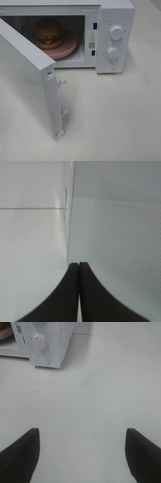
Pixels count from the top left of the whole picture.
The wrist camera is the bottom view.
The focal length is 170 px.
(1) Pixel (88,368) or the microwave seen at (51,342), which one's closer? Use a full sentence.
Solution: Comparing the microwave seen at (51,342) with pixel (88,368), the nearer to the camera is the microwave seen at (51,342).
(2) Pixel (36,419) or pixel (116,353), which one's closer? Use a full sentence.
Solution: Comparing pixel (116,353) with pixel (36,419), the nearer to the camera is pixel (36,419).
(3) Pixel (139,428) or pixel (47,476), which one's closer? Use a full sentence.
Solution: Comparing pixel (47,476) with pixel (139,428), the nearer to the camera is pixel (47,476).
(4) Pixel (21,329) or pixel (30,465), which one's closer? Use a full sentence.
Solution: Comparing pixel (30,465) with pixel (21,329), the nearer to the camera is pixel (30,465).
